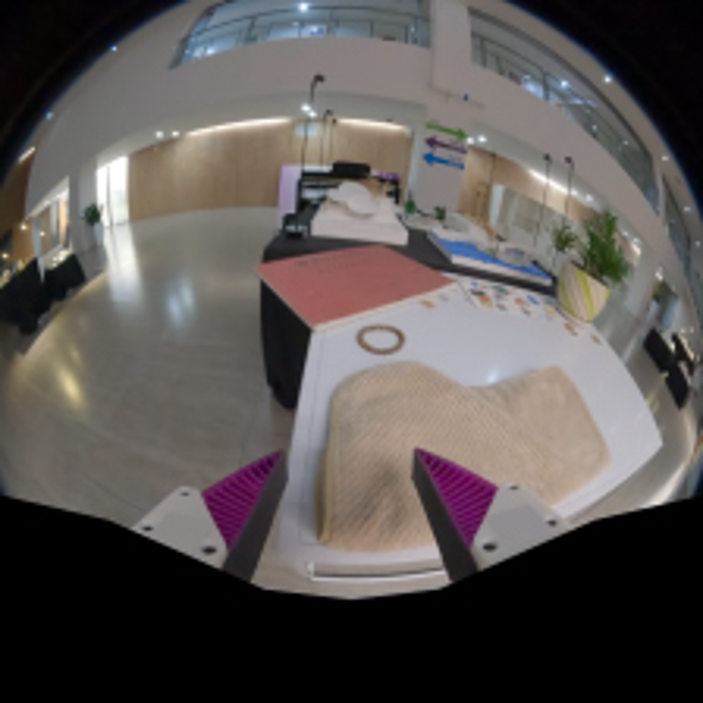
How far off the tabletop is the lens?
It's 24.0 cm up.
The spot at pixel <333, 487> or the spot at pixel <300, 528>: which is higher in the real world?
The spot at pixel <333, 487> is higher.
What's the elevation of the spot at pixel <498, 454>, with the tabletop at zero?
Its height is 1.9 cm.
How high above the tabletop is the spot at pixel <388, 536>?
It's 1.7 cm up.
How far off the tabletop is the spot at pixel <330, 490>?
Its height is 3.1 cm.
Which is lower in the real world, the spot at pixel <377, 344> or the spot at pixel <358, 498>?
It's the spot at pixel <377, 344>.
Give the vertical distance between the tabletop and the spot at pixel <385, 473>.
Its height is 2.4 cm.
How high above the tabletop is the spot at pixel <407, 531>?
Its height is 1.7 cm.
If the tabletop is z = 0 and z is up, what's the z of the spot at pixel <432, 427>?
Its height is 1.7 cm.
